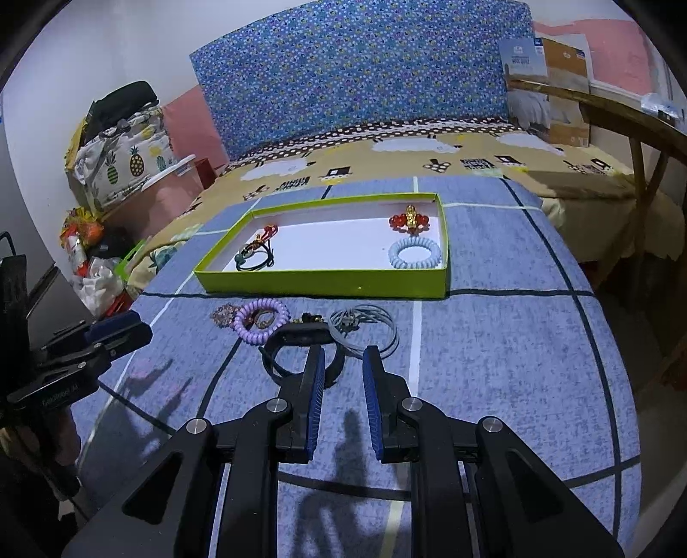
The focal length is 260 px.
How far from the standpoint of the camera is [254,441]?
61 millimetres

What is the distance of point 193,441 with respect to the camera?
57mm

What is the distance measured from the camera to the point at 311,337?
0.685 ft

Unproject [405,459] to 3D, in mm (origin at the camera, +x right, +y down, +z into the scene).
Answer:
(19, 52, 66)

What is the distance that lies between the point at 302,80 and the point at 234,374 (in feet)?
4.81

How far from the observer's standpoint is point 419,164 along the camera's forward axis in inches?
27.08

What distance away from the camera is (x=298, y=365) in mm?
199

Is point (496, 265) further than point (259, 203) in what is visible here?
No

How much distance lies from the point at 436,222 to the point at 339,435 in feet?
0.85

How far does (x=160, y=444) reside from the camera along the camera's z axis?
0.15 meters

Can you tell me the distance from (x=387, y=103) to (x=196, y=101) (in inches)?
44.35

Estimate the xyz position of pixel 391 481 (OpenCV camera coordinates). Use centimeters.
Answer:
(2.8, 11.1, 11.9)

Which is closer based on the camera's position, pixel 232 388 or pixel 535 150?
pixel 232 388

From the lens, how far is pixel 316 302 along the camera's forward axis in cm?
24.6

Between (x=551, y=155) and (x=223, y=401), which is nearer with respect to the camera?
(x=223, y=401)

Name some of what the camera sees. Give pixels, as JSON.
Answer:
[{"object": "black band", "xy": [296, 337]}]

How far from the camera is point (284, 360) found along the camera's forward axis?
8.05 inches

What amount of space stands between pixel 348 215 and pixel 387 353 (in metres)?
0.22
